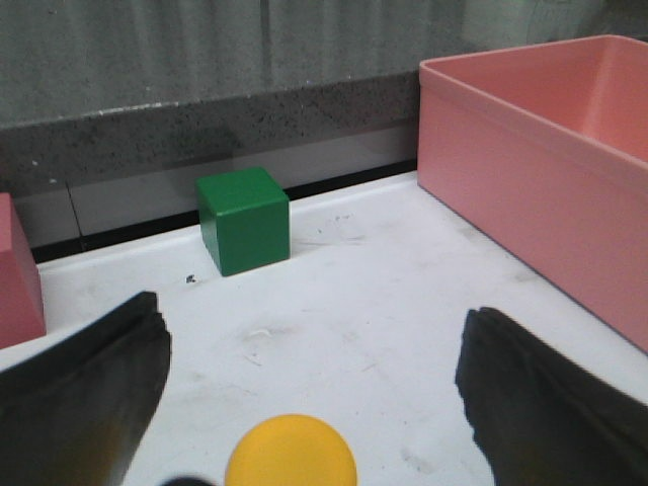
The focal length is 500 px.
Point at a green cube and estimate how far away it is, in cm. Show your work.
Position in the image: (241, 203)
Opposite edges: (236, 171), (255, 268)
Span in the image = √((255 - 236)² + (268 - 171)²) = 99 px
Physical span ≈ 6.6 cm
Distance from the camera = focal length × physical span / span in the image = 500 × 6.6 / 99 = 33.3 cm
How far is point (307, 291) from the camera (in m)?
0.314
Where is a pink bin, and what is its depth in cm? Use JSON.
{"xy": [534, 137], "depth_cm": 29.6}
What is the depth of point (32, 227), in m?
0.320
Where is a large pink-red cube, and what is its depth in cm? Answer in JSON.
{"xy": [21, 299], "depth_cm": 26.1}
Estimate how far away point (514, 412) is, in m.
0.087
